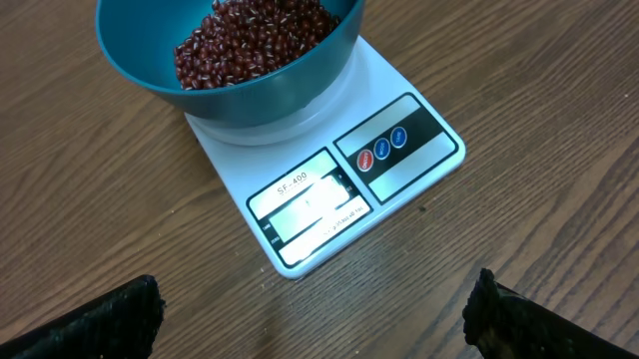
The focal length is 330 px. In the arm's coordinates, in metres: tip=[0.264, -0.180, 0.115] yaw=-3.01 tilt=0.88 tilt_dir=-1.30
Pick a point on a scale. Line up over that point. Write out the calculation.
Scale: pixel (322, 170)
Spot straight below the gripper: (347, 310)
Error right in the image ≈ -0.013 m
Error up in the image ≈ 0.089 m
Image right, in the arm's axes = (cos(yaw), sin(yaw)) = (cos(-3.01), sin(-3.01)) = (-0.991, -0.131)
Image up, in the arm's axes = (-sin(yaw), cos(yaw)) = (0.131, -0.991)
Move = error right * image right + error up * image up = -0.013 * (-0.991, -0.131) + 0.089 * (0.131, -0.991) = (0.025, -0.086) m
New position = tip + move = (0.264, -0.180) + (0.025, -0.086) = (0.289, -0.266) m
Length of the move = sqrt(0.025^2 + (-0.086)^2) = 0.090 m
Lined up before the move (within 0.02 m)? 0.090 >= 0.02, so no
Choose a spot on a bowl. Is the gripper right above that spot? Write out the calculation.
Bowl: pixel (143, 26)
Spot straight below the gripper: (347, 310)
Error right in the image ≈ -0.133 m
Error up in the image ≈ 0.179 m
Image right, in the arm's axes = (cos(yaw), sin(yaw)) = (cos(-3.01), sin(-3.01)) = (-0.991, -0.131)
Image up, in the arm's axes = (-sin(yaw), cos(yaw)) = (0.131, -0.991)
Move = error right * image right + error up * image up = -0.133 * (-0.991, -0.131) + 0.179 * (0.131, -0.991) = (0.155, -0.160) m
New position = tip + move = (0.264, -0.180) + (0.155, -0.160) = (0.419, -0.340) m
Length of the move = sqrt(0.155^2 + (-0.160)^2) = 0.223 m
Lined up (within 0.02 m)? 0.223 >= 0.02, so no
